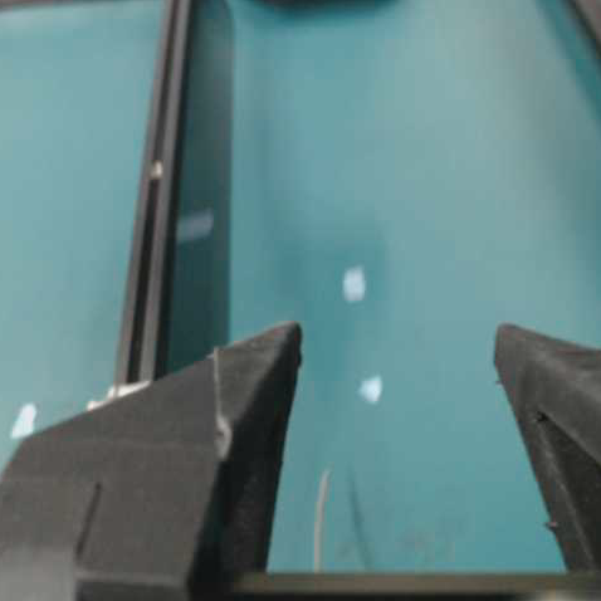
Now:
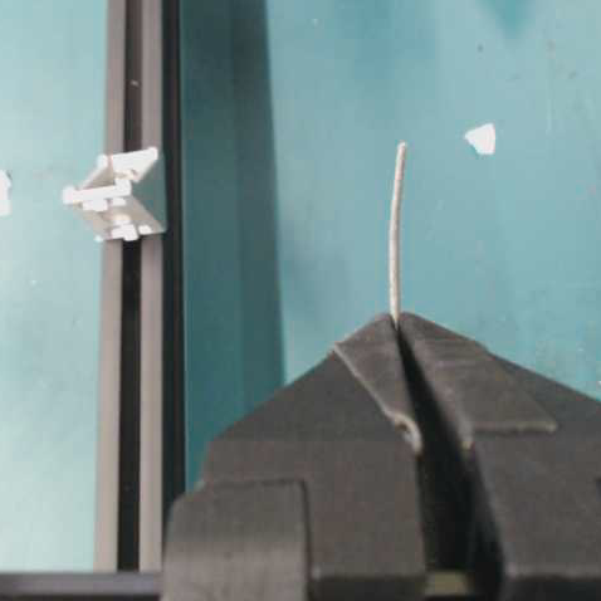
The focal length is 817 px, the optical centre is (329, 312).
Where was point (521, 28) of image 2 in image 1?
[397, 322]
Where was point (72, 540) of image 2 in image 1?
out of view
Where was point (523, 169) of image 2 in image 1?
[397, 410]
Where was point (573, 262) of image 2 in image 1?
[429, 472]
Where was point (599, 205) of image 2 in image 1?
[446, 435]
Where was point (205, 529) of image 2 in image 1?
on the gripper
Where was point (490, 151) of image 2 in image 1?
[375, 399]
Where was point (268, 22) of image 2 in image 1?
[229, 313]
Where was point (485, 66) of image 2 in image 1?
[373, 344]
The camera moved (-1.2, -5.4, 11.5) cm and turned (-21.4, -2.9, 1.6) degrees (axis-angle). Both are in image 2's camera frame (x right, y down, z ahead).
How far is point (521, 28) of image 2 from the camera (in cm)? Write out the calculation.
Match in image 1: (397, 322)
Lens distortion: small
Corrected for the turn = (397, 322) rotated by (21.4, 2.9, -1.6) degrees = (441, 0)
Parallax in x = 441 − 521 = -80 px
Pixels from centre = 441 − 329 = 112 px
Depth = (focal length × move right − pixels from centre × move ahead) ÷ parallax = (817 × (-1.2) − 112 × 11.5) ÷ (-80) = (-980.4 − 1288) ÷ (-80) = -2268.4 ÷ (-80) = 28.4 cm
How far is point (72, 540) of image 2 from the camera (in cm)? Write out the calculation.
Match in image 1: out of view, so can't triangulate
Depth ≈ 26.0 cm
